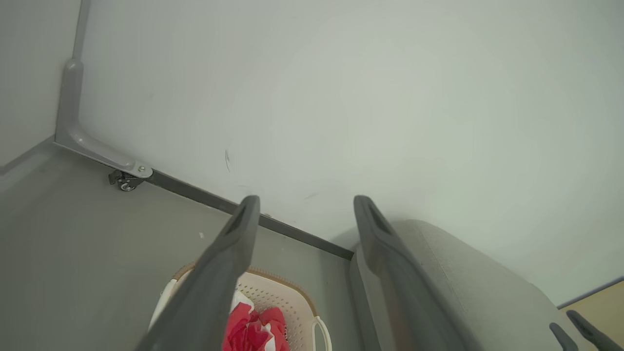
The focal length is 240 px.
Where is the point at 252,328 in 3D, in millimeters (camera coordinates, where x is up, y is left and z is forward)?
(-293, 108, 433)

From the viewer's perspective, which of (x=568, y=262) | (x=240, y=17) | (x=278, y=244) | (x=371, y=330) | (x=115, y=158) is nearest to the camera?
(x=240, y=17)

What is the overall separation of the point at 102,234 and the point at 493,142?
992 mm

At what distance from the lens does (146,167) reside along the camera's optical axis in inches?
23.30

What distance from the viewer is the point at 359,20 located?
1.548 feet

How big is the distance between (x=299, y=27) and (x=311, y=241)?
0.666 meters

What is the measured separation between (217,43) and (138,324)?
1.833 ft

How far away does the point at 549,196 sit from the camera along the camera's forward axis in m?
0.797

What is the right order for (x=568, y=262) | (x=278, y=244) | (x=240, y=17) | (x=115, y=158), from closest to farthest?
1. (x=240, y=17)
2. (x=115, y=158)
3. (x=278, y=244)
4. (x=568, y=262)

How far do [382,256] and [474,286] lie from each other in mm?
633

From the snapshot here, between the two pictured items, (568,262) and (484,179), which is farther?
(568,262)

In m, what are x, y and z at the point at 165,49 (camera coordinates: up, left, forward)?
(0.246, 0.296, 0.475)

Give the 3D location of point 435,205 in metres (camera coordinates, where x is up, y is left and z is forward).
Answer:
(-0.119, -0.412, 0.789)

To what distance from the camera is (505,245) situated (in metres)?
0.954

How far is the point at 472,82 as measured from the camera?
0.555 meters

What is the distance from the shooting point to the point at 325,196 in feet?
2.435

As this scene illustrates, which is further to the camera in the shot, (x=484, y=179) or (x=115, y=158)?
(x=484, y=179)

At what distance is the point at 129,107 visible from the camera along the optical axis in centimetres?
53.7

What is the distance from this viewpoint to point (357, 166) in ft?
2.239

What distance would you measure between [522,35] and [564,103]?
0.255 meters

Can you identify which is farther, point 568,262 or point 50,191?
point 568,262

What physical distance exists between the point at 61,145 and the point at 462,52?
905 millimetres

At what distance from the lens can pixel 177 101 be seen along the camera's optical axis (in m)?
0.540
